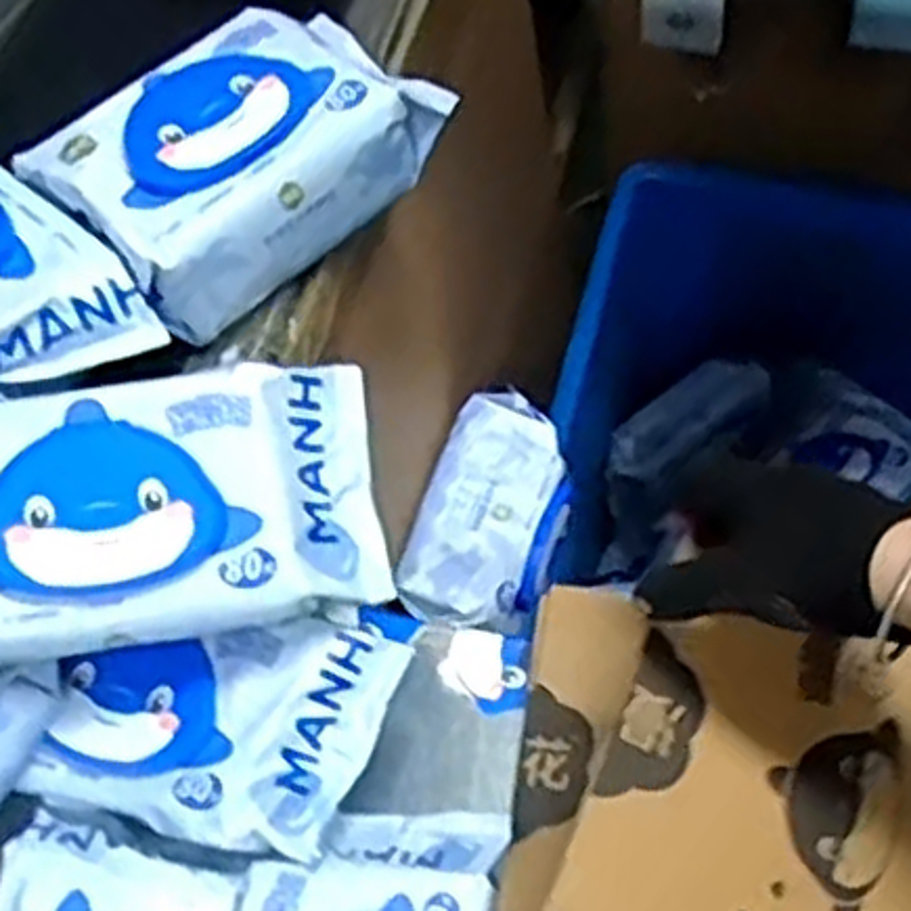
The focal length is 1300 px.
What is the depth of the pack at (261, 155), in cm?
65.4
